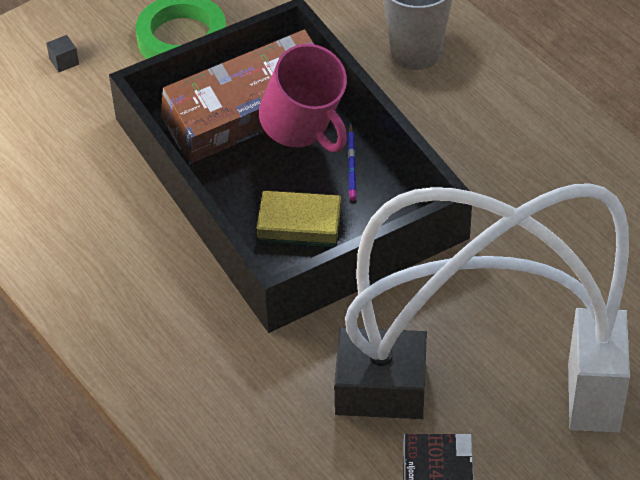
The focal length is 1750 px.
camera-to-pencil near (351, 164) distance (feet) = 7
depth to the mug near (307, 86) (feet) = 7
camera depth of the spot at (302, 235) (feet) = 6
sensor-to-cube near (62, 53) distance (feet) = 7
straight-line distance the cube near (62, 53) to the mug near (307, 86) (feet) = 1
